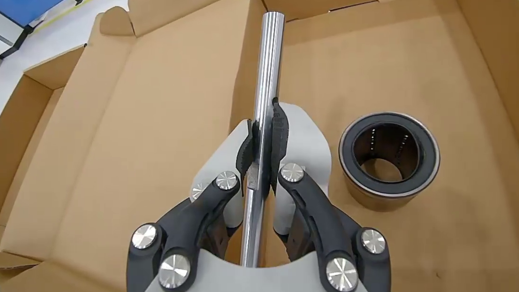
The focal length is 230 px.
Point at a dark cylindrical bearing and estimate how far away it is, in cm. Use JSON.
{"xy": [395, 138], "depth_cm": 14.5}
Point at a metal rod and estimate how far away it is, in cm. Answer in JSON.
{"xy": [271, 47], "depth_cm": 12.9}
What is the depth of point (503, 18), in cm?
15.9
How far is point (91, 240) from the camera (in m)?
0.21
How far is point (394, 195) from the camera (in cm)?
11.9
